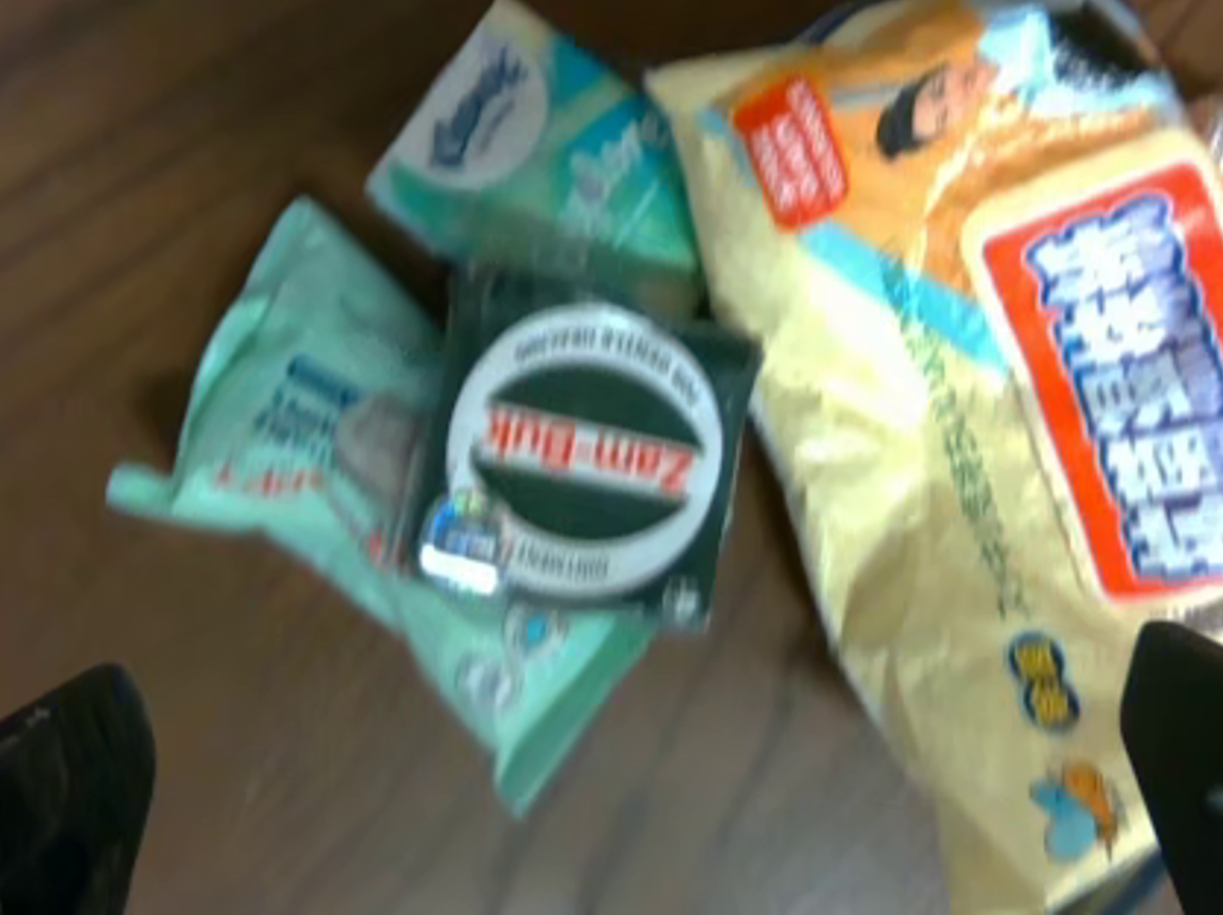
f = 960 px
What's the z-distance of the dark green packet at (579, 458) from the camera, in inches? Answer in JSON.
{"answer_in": 7.3}
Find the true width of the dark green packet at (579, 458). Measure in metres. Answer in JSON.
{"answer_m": 0.062}
